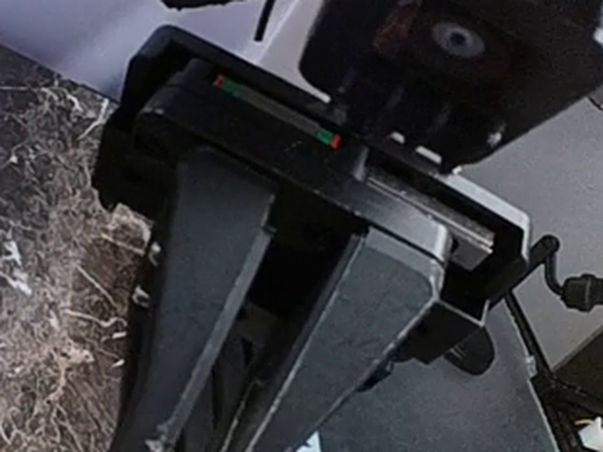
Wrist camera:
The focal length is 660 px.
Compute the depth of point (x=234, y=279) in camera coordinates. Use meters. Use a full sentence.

The camera's distance to point (x=234, y=279) comes out to 0.121 metres.

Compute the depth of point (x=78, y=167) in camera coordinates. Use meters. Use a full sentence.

The camera's distance to point (x=78, y=167) comes out to 0.502 metres.

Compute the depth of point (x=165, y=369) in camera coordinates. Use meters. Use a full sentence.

The camera's distance to point (x=165, y=369) comes out to 0.115 metres.

